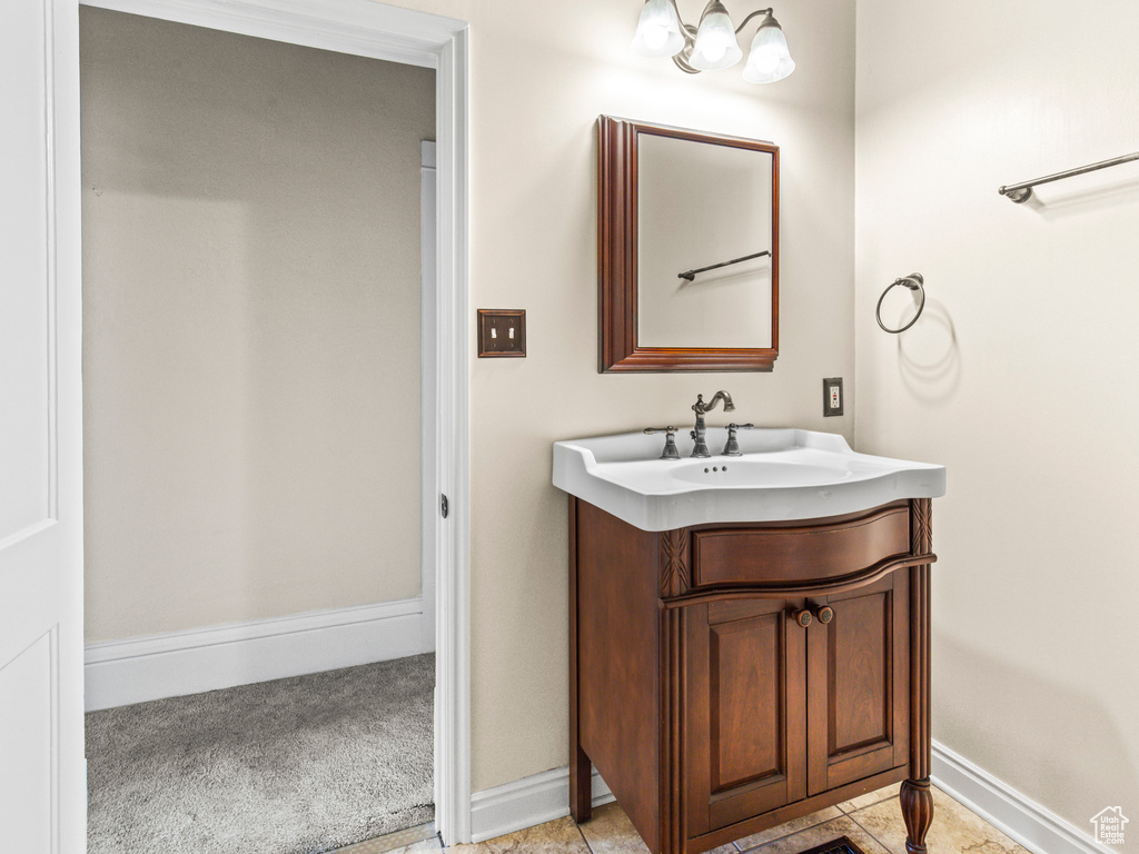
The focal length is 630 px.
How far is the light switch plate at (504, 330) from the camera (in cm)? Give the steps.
Endpoints: (476, 333), (525, 333)
Actual size ≈ 11.5 cm
Size in pixels = 525 - 476 = 49 px
Distance = focal length * actual size / size in pixels = 630 * 11.5 / 49 = 147.9 cm
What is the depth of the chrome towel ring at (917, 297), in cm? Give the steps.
Endpoints: (900, 277), (900, 334)
Actual size ≈ 15.6 cm
Size in pixels = 334 - 277 = 57 px
Distance = focal length * actual size / size in pixels = 630 * 15.6 / 57 = 172.4 cm
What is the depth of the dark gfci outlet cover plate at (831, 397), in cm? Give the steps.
Endpoints: (832, 377), (833, 416)
Actual size ≈ 11.8 cm
Size in pixels = sqrt((833 - 832)^2 + (416 - 377)^2) = 39 px
Distance = focal length * actual size / size in pixels = 630 * 11.8 / 39 = 190.6 cm
